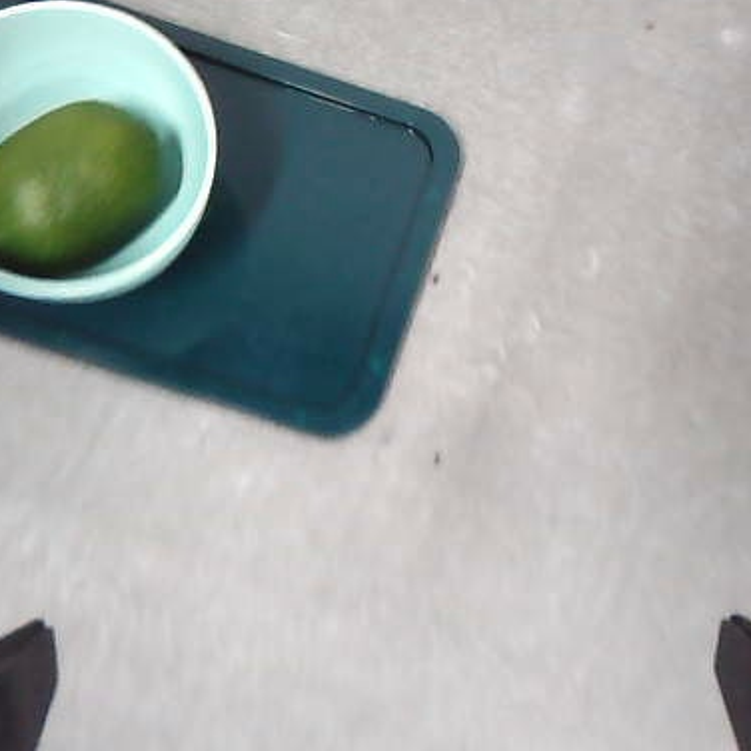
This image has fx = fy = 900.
**If this photo were mirrored side-to-side, on which side of centre would the dark green avocado be: right or left?**
right

**To slide the dark green avocado toward the centre of the photo, which side of it should you push on, left or right?**
left

